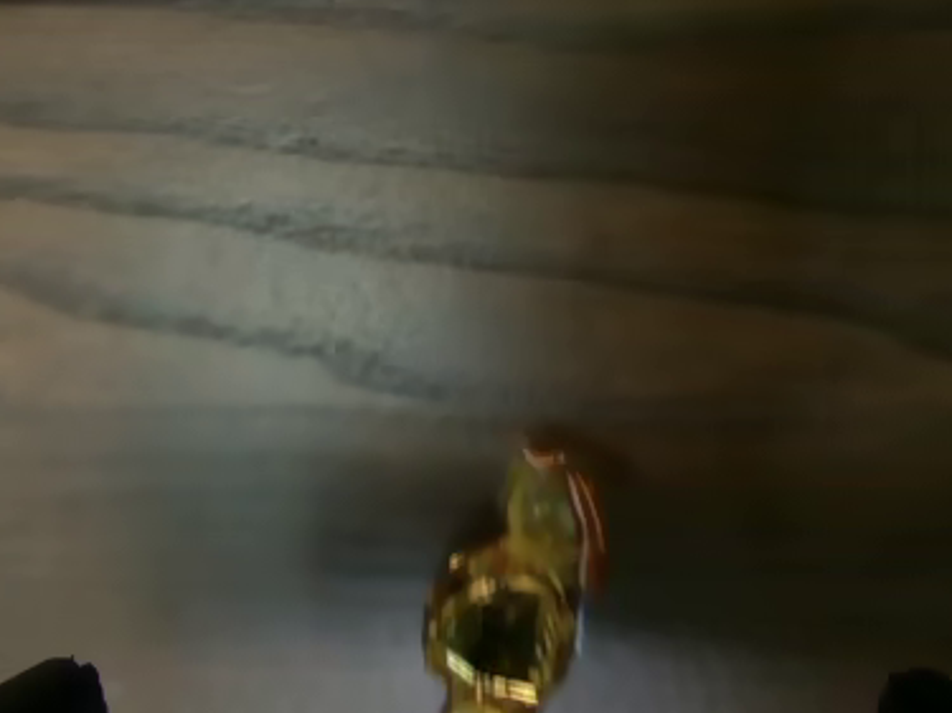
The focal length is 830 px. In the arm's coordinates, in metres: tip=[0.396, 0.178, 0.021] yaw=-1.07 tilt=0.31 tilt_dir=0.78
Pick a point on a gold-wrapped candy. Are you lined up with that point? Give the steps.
Gold-wrapped candy: pixel (509, 615)
Where the gripper would land: (516, 592)
Offset right in the picture ~ -0.001 m
Offset up in the picture ~ -0.004 m
Picture right, in the arm's axes = (cos(yaw), sin(yaw)) = (cos(-1.07), sin(-1.07)) = (0.480, -0.877)
Picture up, in the arm's axes = (-sin(yaw), cos(yaw)) = (0.877, 0.480)
Move = offset right * picture right + offset up * picture up = -0.001 * (0.480, -0.877) + (-0.004) * (0.877, 0.480) = (-0.004, -0.001) m
New position = tip + move = (0.396, 0.178) + (-0.004, -0.001) = (0.392, 0.177) m
Distance to move = sqrt((-0.004)**2 + (-0.001)**2) = 0.004 m
Lined up (within 0.02 m)? 0.004 < 0.02, so yes
